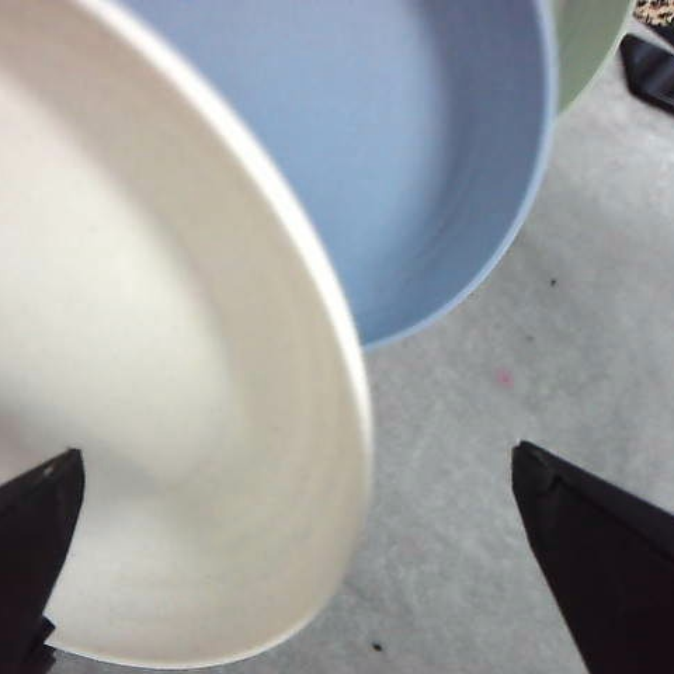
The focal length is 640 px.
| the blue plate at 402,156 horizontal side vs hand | right |
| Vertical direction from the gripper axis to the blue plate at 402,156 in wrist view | up |
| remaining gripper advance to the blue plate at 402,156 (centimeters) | 11.8 |
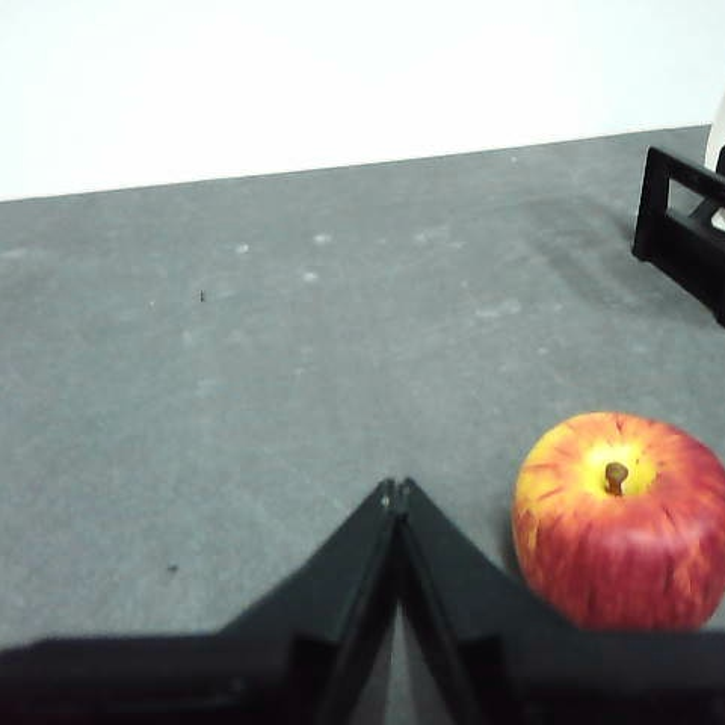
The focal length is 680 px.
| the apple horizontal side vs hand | right |
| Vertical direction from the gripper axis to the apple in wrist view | down |
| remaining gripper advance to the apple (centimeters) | 6.0 |
